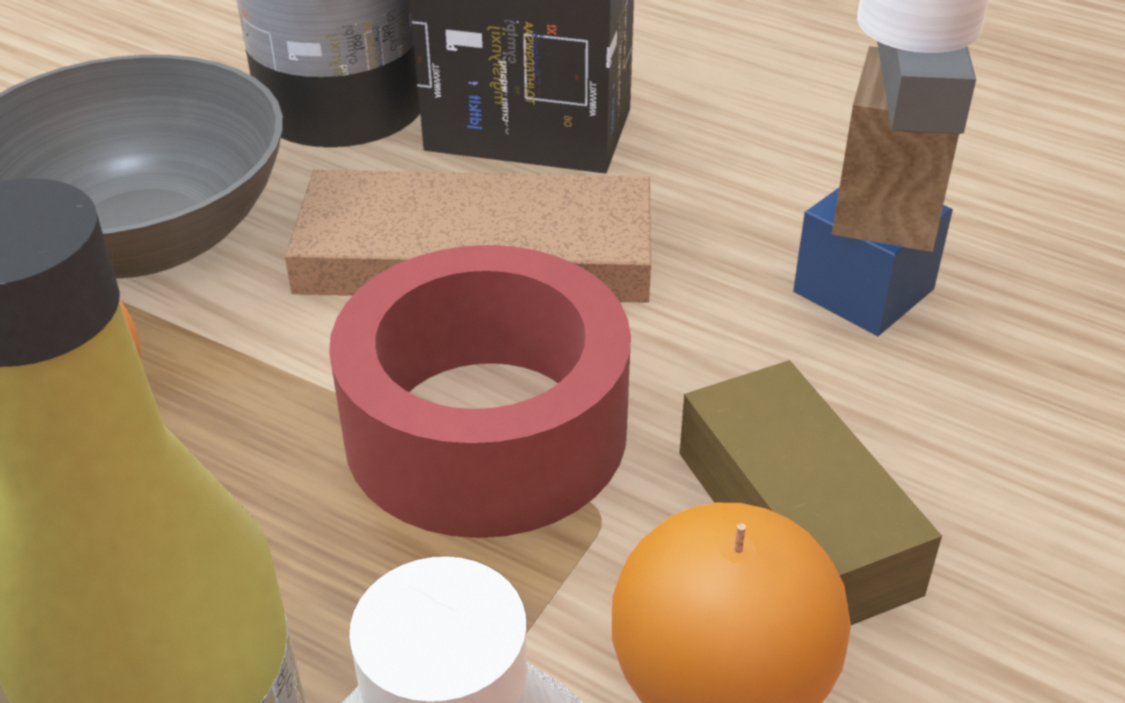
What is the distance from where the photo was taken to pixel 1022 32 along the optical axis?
745 millimetres

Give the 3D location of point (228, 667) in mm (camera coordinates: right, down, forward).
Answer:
(-68, 64, 268)

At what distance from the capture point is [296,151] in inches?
25.84

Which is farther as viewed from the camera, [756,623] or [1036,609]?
[1036,609]

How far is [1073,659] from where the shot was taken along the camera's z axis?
1.409ft

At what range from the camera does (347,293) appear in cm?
56.9

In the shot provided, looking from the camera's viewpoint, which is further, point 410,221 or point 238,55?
point 238,55

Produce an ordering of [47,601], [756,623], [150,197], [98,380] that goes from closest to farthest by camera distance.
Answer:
[98,380] → [47,601] → [756,623] → [150,197]

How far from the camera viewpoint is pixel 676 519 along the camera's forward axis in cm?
39.8

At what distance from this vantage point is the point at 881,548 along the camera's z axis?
0.424 meters

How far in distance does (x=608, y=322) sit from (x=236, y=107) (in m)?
0.241

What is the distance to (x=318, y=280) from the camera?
56.5 centimetres

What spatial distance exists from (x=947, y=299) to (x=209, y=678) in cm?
39.4

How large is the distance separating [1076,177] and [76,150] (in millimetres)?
477

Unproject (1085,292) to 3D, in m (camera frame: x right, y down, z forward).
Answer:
(0.226, -0.026, 0.571)

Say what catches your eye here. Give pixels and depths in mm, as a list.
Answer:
- block (890, 172): 504 mm

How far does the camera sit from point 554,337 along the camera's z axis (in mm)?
514

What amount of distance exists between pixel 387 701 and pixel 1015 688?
0.890ft
